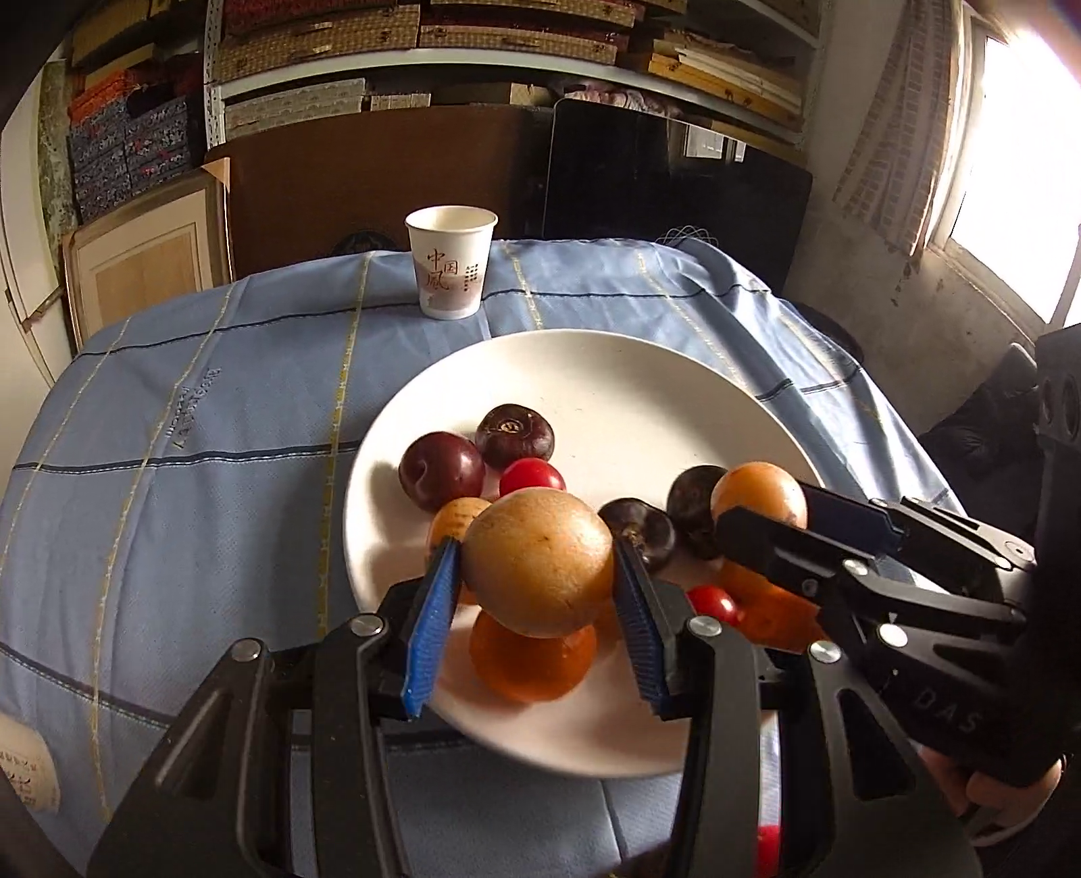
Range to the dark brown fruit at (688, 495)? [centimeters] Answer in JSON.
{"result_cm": 19.2}
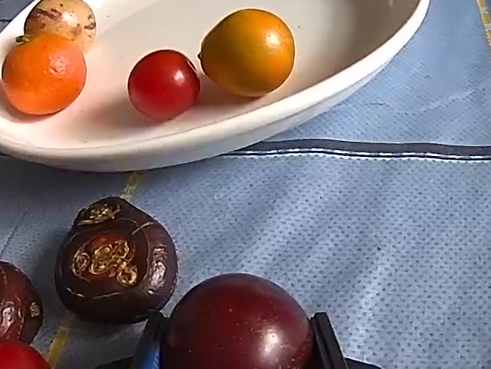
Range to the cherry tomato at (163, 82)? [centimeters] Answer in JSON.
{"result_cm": 18.5}
